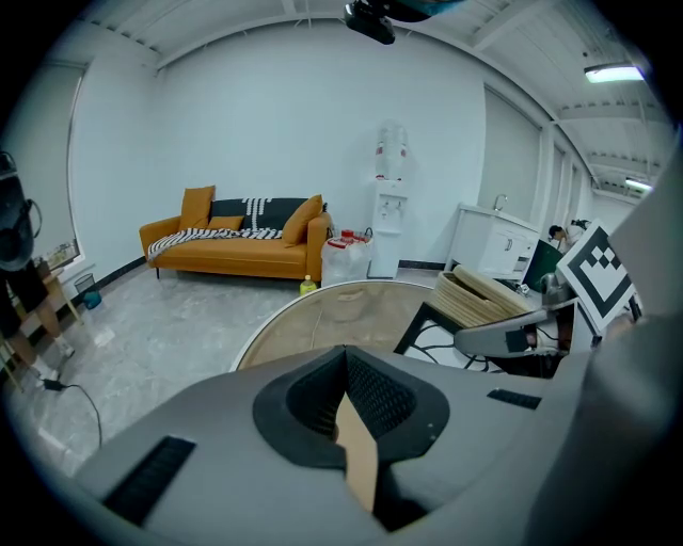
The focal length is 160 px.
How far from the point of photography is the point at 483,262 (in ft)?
4.172

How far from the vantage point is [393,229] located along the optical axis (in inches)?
52.51

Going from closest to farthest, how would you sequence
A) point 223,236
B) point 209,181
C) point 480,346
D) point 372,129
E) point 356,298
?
point 480,346 < point 356,298 < point 223,236 < point 372,129 < point 209,181

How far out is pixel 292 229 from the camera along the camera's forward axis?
100.1 centimetres

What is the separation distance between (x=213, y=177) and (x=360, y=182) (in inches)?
61.29

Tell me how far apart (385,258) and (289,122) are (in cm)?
158.3

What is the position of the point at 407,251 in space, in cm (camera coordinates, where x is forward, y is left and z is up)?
(173.9, -72.1, 19.1)

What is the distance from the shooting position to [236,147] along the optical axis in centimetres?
121.5

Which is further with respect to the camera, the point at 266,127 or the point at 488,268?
the point at 488,268

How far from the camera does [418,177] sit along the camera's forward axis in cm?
140.3

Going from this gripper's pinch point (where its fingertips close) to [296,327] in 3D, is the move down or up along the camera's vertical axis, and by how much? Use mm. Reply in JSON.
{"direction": "down", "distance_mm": 81}

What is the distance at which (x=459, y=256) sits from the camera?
157.6cm

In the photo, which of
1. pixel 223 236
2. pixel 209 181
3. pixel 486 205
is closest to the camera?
pixel 223 236

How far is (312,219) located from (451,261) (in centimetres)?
168.8

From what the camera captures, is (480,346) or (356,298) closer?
(480,346)

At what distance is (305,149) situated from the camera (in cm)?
128.6

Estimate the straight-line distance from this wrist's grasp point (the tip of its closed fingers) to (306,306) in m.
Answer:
0.283

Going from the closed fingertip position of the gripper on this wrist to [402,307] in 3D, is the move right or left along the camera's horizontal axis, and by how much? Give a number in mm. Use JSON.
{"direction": "right", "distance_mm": 178}

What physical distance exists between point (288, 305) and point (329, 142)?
5.079 feet

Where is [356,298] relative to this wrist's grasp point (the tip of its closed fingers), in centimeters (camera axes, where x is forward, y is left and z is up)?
(35.0, -3.2, -3.4)

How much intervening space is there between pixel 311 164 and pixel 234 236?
94.0cm

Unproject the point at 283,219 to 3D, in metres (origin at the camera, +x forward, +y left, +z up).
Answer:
(1.446, 0.568, 0.466)

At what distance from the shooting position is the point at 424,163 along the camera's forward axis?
52.88 inches

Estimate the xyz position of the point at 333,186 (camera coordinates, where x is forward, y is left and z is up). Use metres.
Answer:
(1.439, 0.092, 0.784)

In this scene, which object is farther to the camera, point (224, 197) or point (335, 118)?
point (224, 197)

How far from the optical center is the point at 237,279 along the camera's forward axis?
1265mm

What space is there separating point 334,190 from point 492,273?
1.836m
